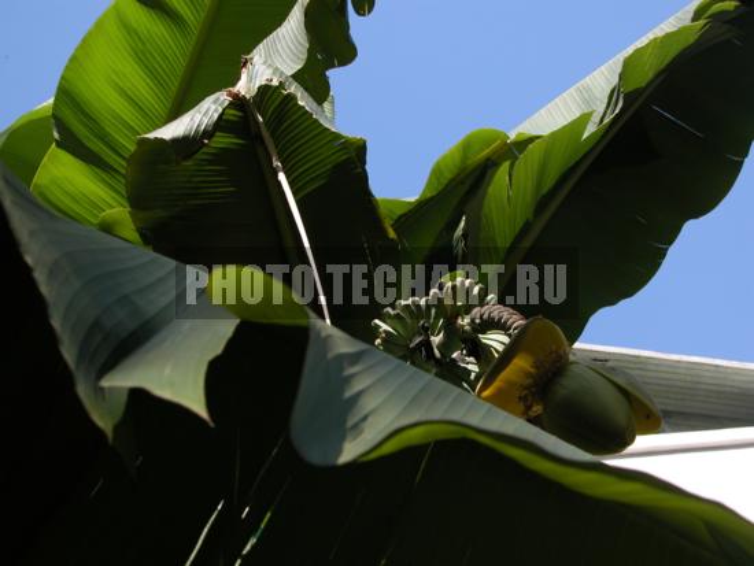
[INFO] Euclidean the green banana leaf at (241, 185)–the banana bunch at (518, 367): 0.7 m
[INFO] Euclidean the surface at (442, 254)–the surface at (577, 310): 0.3 m
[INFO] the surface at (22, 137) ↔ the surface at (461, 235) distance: 0.9 m
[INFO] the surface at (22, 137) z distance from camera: 3.1 m
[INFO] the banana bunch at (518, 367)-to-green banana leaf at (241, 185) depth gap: 0.4 m
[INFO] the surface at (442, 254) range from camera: 3.0 m
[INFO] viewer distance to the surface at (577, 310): 2.9 m
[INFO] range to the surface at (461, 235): 2.9 m
